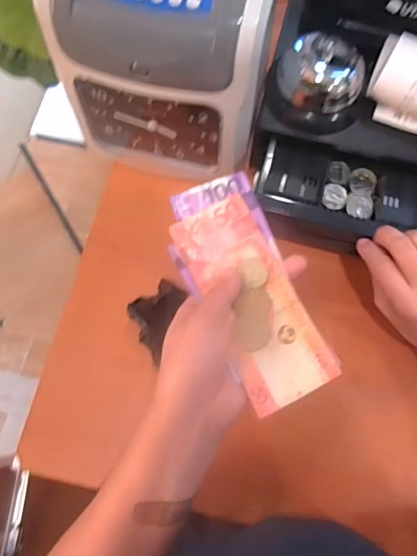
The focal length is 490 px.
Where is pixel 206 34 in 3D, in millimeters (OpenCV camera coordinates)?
(-2, -185, 348)

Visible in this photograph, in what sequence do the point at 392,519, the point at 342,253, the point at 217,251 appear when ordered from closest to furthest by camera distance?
the point at 217,251, the point at 392,519, the point at 342,253

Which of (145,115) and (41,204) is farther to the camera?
(41,204)

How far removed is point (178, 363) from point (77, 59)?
10.12 inches

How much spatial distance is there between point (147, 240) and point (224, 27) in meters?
0.229

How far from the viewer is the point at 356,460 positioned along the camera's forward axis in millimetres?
451

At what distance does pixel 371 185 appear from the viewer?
0.466 meters

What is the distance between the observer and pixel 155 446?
0.332 meters

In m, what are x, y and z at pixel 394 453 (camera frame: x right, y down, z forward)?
(0.167, 0.152, 0.456)

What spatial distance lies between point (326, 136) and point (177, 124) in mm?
144

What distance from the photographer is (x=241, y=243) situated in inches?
14.85

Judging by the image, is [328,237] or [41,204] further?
[41,204]

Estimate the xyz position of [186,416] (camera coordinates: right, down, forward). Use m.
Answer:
(-0.014, 0.085, 0.327)

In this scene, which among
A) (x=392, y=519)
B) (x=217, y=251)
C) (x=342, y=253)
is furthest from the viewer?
(x=342, y=253)

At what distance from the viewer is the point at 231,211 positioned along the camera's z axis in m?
0.387

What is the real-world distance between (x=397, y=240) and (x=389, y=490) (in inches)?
8.72

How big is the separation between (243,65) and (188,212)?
12.3cm

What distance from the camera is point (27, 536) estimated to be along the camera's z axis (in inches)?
20.29

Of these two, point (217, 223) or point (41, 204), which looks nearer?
point (217, 223)

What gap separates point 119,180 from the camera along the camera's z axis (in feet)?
1.668

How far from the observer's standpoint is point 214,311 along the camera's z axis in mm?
342

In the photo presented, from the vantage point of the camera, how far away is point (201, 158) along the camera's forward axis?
19.35 inches

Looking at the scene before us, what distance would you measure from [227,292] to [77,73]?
0.232 meters
